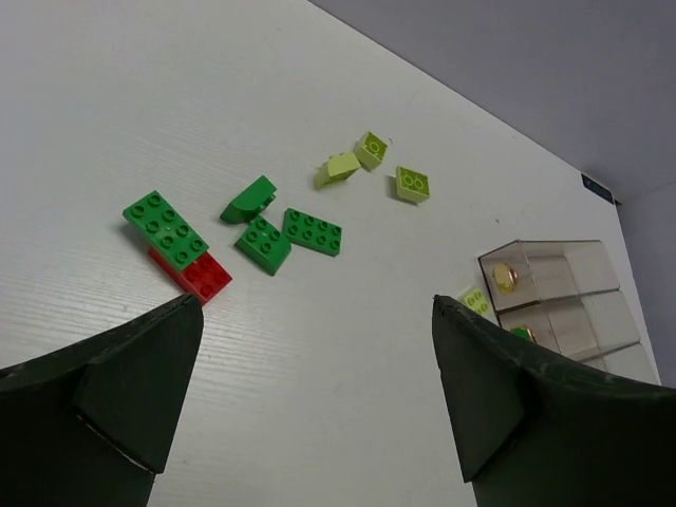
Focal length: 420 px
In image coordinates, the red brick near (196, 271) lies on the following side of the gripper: left.
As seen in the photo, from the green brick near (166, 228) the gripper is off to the right.
